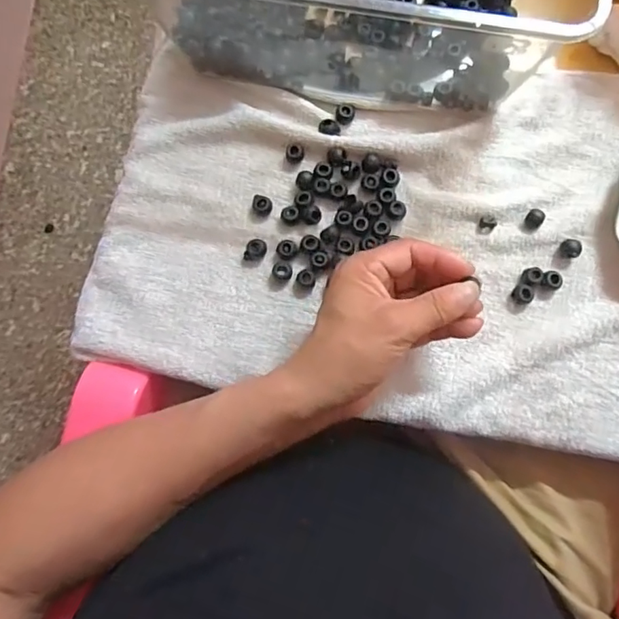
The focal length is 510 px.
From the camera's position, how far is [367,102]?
411 millimetres

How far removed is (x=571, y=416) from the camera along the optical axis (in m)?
0.379

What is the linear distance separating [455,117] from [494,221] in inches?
3.70

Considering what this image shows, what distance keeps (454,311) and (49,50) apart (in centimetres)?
102.7

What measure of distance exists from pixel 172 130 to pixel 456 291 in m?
0.266

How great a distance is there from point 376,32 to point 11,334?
2.607 feet

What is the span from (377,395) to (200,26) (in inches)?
12.05

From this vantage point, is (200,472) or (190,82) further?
(190,82)

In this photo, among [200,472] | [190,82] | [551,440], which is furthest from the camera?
[190,82]

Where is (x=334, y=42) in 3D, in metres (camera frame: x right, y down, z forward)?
(0.022, -0.228, 0.418)

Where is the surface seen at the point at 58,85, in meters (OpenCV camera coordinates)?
(-0.482, -0.437, 0.984)

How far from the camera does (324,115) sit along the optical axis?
40.9cm

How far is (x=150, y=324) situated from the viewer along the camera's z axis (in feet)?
1.302

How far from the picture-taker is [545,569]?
0.395 m

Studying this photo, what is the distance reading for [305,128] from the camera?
0.405 metres

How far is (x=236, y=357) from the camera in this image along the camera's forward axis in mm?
394

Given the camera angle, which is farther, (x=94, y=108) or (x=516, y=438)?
(x=94, y=108)

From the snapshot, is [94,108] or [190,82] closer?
[190,82]

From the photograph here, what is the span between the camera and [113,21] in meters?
0.998

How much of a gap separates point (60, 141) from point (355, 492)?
2.858 ft

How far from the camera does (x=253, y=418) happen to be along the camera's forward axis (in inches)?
12.25

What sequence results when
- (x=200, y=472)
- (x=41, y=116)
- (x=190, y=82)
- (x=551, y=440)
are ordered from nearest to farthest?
(x=200, y=472), (x=551, y=440), (x=190, y=82), (x=41, y=116)

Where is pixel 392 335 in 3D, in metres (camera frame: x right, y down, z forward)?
(0.049, 0.013, 0.299)
